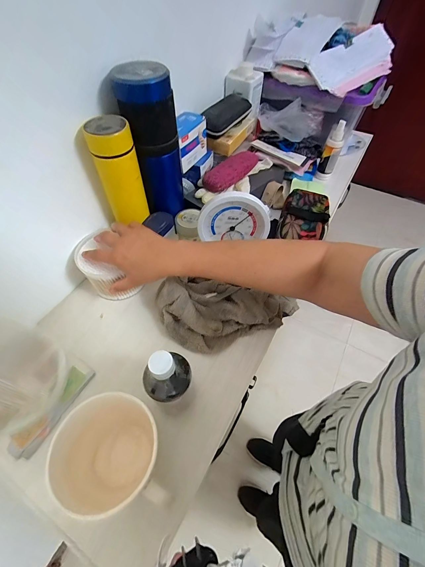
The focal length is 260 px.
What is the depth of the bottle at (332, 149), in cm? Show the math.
Edge pixels: (343, 120), (321, 179)
True size across the view ≈ 15.5 cm
Apparent size = √((343 − 321)² + (179 − 120)²) = 63 px
Depth = focal length × true size / apparent size = 260 × 15.5 / 63 = 64.0 cm
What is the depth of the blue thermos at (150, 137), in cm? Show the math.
Edge pixels: (136, 60), (162, 212)
True size across the view ≈ 26.1 cm
Apparent size = √((162 − 136)² + (212 − 60)²) = 154 px
Depth = focal length × true size / apparent size = 260 × 26.1 / 154 = 44.1 cm
